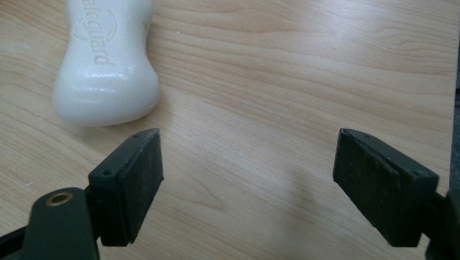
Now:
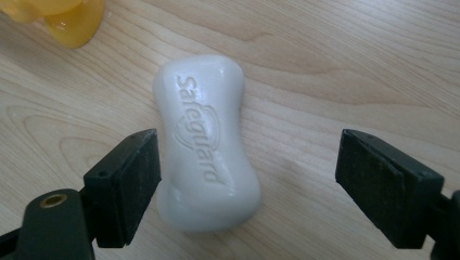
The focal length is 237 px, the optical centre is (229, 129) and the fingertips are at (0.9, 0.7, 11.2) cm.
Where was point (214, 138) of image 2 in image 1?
[109, 32]
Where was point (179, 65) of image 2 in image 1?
out of view
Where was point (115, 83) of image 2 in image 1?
[35, 25]
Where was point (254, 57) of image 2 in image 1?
[170, 3]
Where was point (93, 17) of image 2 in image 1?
out of view
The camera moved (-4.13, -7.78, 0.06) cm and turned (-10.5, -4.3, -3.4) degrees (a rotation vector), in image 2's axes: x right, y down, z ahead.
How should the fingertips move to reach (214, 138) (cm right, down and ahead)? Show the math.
Same point in image 1: (109, 32)
Lens distortion: small
Corrected for the turn = (109, 32) rotated by (10.5, 4.3, 3.4) degrees = (127, -26)
Parallax in y = -26 - 138 = -164 px
Pixels from centre = -26 - 129 = -155 px
Depth = (focal length * move down - pixels from centre * move ahead) / parallax = (237 * (-7.78) - (-155) * 0.06) / (-164) = (-1843.86 - (-9.3)) / (-164) = -1834.56 / (-164) = 11.2 cm
Right of the camera = (x - centre x) * depth / focal length = (214 - 229) * 11.2 / 237 = -0.7 cm
Down from the camera = (y - centre y) * depth / focal length = (138 - 129) * 11.2 / 237 = 0.4 cm
From the fingertips = (right, down, depth) - fingertips = (-0.7, 0.4, 11.2) - (0.9, 0.7, 11.2) = (-1.6, -0.3, 0.0) cm
Between the fingers? yes
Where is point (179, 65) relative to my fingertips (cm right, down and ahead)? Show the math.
Same point in image 1: out of view, so can't triangulate
Depth: about 12.1 cm
Right of the camera = (x - centre x) * depth / focal length = (179 - 229) * 12.1 / 237 = -2.6 cm
Down from the camera = (y - centre y) * depth / focal length = (65 - 129) * 12.1 / 237 = -3.3 cm
From the fingertips = (right, down, depth) - fingertips = (-2.6, -3.3, 12.1) - (0.9, 0.7, 11.2) = (-3.5, -4.0, 0.9) cm
Between the fingers? no
